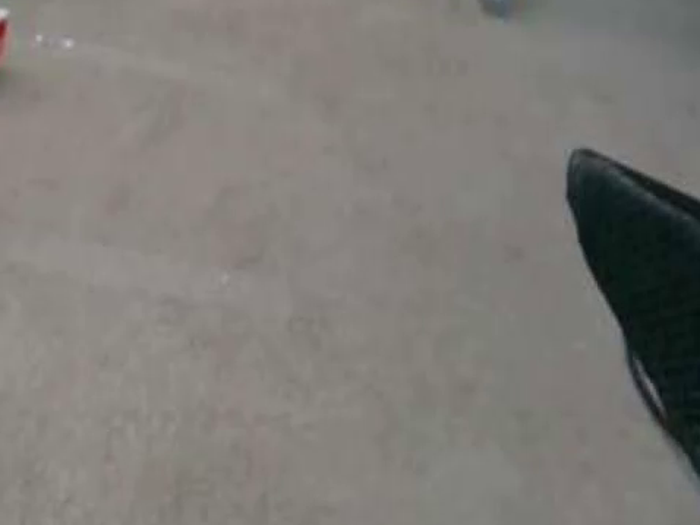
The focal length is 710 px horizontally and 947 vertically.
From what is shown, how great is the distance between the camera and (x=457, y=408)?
65.7 cm

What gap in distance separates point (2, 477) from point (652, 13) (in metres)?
1.318

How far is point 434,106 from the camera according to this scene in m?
1.052

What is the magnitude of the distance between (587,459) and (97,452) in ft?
1.325

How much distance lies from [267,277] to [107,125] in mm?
313

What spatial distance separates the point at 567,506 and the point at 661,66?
32.50 inches

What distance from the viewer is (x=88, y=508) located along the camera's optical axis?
1.710 feet

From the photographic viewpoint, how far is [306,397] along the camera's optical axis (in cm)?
63.4

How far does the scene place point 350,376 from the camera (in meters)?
0.661

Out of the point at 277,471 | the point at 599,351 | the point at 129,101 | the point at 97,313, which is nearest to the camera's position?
the point at 277,471

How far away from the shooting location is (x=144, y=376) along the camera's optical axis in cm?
61.5

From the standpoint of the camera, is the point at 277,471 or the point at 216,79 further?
the point at 216,79

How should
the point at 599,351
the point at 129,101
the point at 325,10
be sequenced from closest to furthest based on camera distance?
the point at 599,351 < the point at 129,101 < the point at 325,10

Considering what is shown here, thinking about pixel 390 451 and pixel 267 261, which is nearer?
pixel 390 451

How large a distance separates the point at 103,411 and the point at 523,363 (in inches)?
15.29

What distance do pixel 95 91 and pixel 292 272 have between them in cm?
39.7

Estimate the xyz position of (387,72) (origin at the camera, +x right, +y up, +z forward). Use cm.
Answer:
(5.4, 21.8, 110.7)

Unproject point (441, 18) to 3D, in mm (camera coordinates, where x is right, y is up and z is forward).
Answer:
(156, 323, 1282)

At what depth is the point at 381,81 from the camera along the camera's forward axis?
3.547 ft

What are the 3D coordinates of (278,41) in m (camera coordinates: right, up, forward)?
(-0.115, 0.266, 1.133)

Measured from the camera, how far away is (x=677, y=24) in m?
1.410

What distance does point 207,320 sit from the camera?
675 millimetres

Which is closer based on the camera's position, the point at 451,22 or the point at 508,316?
the point at 508,316
